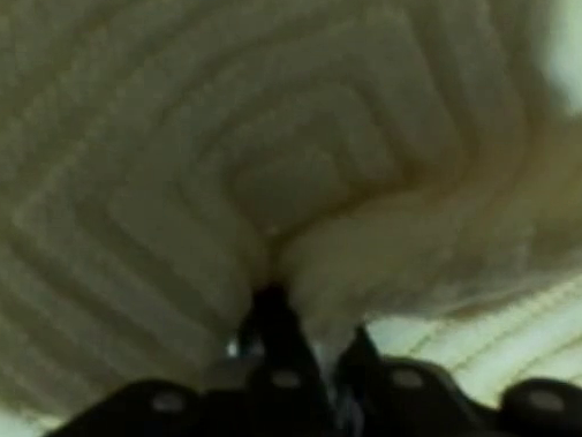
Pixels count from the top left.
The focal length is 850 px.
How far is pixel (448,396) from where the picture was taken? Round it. 13 cm
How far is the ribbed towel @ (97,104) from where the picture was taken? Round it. 15 cm
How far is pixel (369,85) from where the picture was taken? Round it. 16 cm
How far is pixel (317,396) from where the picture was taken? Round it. 13 cm
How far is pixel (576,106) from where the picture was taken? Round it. 16 cm
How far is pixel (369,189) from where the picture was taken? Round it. 16 cm
